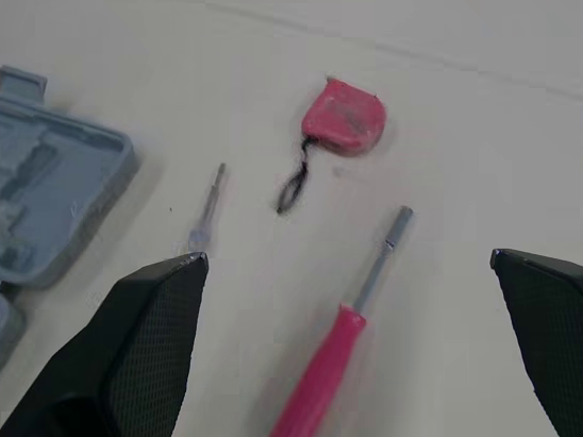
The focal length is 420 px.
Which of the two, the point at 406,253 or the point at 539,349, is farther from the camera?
the point at 406,253

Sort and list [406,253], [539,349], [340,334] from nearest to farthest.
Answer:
[539,349] → [340,334] → [406,253]

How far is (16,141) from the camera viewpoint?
0.307m

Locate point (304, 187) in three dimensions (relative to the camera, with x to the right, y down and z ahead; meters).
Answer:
(0.010, -0.022, 0.305)

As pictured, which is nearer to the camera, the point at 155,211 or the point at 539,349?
the point at 539,349

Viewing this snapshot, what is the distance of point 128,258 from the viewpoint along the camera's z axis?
10.70 inches

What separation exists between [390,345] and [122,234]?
0.187 m

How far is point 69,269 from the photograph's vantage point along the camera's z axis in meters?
0.265

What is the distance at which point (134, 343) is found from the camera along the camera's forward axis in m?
0.063

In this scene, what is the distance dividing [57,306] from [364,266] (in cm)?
19.0

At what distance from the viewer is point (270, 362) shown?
0.789 feet

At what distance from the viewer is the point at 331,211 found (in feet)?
0.968

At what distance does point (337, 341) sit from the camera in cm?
22.8

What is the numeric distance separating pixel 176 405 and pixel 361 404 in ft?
0.568

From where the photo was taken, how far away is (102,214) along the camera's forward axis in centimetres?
28.4

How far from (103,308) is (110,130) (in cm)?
26.7

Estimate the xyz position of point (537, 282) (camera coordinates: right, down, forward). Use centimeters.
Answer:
(4.9, 1.3, 8.0)
